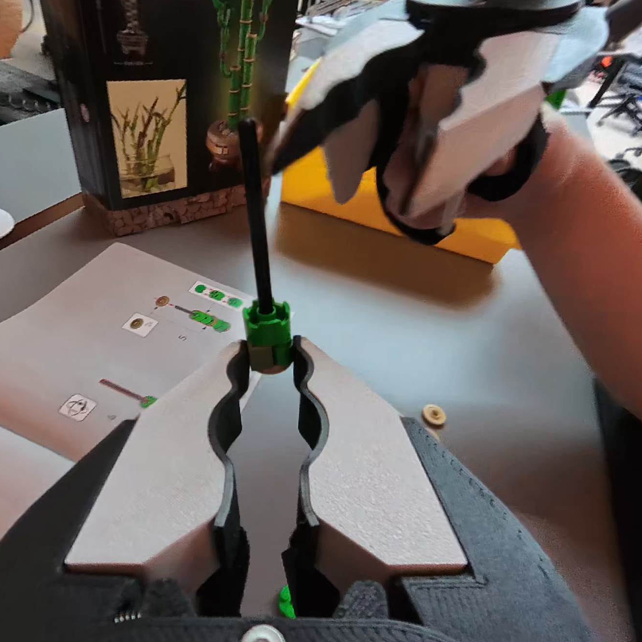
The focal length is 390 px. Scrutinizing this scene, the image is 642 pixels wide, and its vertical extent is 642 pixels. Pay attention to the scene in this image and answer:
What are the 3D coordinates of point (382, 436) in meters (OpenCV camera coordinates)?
(0.014, 0.027, 0.089)

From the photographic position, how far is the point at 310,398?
0.329ft

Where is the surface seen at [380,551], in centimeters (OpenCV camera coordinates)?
(1.0, 3.9, 6.2)

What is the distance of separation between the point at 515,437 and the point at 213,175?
1.160ft

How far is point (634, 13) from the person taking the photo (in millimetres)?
1087

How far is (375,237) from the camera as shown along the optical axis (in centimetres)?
47.9

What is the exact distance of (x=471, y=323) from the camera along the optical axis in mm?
401

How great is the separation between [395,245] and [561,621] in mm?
442

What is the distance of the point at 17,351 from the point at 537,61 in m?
0.299

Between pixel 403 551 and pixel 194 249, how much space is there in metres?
0.355

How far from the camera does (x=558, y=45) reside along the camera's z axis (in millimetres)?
166

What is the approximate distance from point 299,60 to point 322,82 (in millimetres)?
881

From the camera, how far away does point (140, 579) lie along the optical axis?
0.054 meters

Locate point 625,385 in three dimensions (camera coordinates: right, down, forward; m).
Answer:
(0.194, 0.045, 0.276)

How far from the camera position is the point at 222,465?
7.7 centimetres

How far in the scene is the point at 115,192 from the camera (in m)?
0.332

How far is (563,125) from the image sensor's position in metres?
0.231
